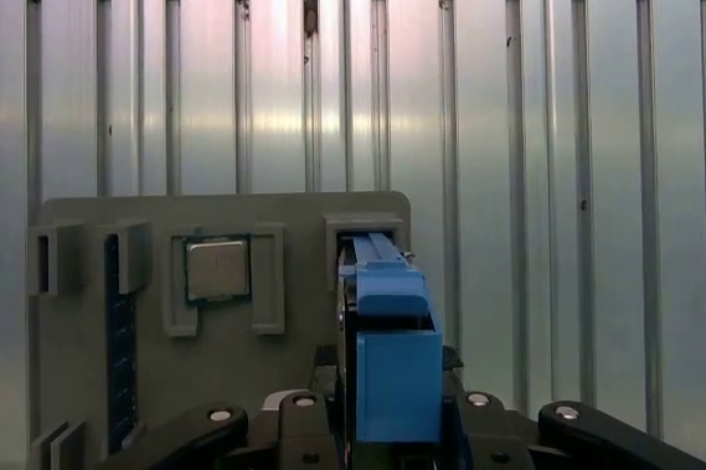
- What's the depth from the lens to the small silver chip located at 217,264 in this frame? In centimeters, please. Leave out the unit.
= 26.5
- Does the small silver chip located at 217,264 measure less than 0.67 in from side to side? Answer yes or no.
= no
